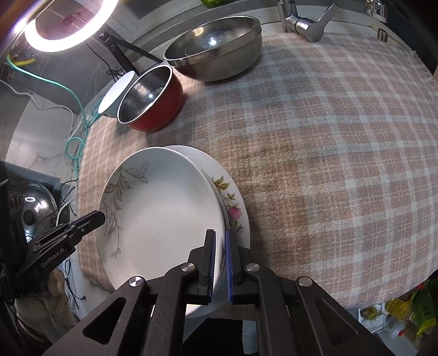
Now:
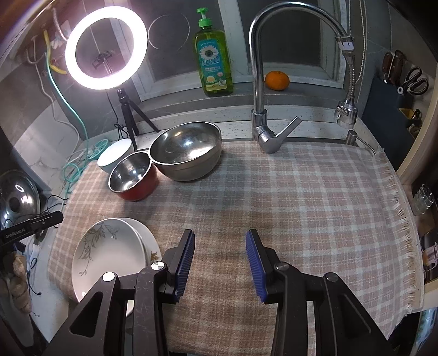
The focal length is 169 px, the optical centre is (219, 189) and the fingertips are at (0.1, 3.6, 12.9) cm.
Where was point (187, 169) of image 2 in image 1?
[226, 55]
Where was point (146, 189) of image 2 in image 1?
[172, 107]
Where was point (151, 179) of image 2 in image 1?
[176, 94]
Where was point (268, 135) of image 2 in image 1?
[306, 22]
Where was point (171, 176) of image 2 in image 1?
[203, 77]
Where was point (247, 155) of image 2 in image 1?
[288, 45]
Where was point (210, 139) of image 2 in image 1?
[242, 30]
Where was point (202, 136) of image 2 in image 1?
[229, 31]
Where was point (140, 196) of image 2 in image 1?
[166, 118]
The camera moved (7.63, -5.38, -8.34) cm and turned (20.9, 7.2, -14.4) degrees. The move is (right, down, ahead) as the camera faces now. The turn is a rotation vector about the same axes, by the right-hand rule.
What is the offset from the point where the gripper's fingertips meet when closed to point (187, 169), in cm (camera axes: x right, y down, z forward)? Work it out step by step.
Same point in image 1: (226, 55)
Lens distortion: too large to triangulate
Depth by eye ≈ 28.0 cm
Right of the camera ≈ -5.5 cm
Down from the camera ≈ -3.4 cm
From the fingertips = (right, down, depth) - fingertips = (-5.5, -3.4, 28.0) - (0.1, 3.6, 12.9) = (-5.6, -7.0, 15.1) cm
Would closing now pinch that exact spot? no
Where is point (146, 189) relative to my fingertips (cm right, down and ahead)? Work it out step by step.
Same point in image 1: (172, 107)
Lens distortion: too large to triangulate
Depth by eye ≈ 31.4 cm
Right of the camera ≈ -14.6 cm
Down from the camera ≈ 0.1 cm
From the fingertips = (right, down, depth) - fingertips = (-14.6, 0.1, 31.4) - (0.1, 3.6, 12.9) = (-14.7, -3.5, 18.5) cm
Would closing now pinch that exact spot? no
